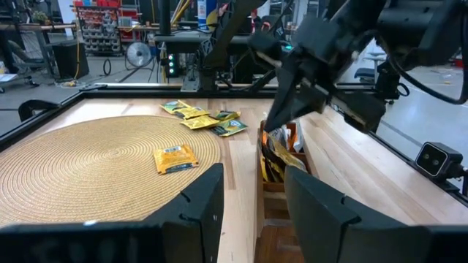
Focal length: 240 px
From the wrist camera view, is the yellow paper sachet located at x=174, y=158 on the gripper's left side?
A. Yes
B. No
A
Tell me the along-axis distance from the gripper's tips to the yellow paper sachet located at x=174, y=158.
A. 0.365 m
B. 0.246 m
B
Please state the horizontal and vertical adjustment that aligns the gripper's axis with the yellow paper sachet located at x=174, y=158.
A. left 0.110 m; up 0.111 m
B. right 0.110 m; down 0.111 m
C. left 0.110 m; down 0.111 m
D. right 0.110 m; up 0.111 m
C
